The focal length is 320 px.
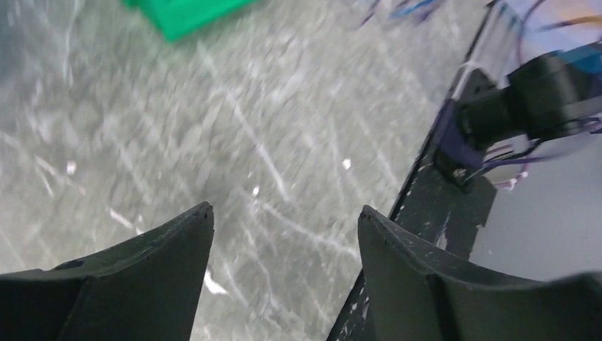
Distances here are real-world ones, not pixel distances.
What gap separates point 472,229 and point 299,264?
0.240 m

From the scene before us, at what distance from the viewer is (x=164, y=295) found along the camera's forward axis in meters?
0.093

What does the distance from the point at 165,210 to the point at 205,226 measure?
136mm

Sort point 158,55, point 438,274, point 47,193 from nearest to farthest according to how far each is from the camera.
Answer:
point 438,274 → point 47,193 → point 158,55

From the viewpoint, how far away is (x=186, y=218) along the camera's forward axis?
0.117 metres

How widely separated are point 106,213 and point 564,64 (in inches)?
17.20

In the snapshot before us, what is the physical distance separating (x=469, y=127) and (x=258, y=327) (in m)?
0.354

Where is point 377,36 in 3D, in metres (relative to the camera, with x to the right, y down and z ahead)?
(0.098, -0.173, 0.405)

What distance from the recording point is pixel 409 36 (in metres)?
0.433

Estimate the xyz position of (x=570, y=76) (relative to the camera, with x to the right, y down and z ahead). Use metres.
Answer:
(0.265, -0.093, 0.309)

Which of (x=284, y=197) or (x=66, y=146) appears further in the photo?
(x=284, y=197)

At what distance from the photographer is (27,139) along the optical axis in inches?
8.74

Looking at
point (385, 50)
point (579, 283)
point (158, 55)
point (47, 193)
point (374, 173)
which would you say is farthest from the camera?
point (385, 50)

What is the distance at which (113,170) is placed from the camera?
241 mm

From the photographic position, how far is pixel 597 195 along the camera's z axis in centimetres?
55.1

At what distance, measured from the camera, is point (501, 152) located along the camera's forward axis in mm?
431

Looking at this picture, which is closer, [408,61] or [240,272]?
[240,272]

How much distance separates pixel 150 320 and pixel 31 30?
0.886 ft

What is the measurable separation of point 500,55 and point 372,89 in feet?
0.988

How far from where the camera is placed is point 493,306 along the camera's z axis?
1.86 inches

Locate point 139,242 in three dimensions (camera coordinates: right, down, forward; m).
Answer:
(-0.049, 0.022, 0.094)

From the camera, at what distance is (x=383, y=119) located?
0.376 metres
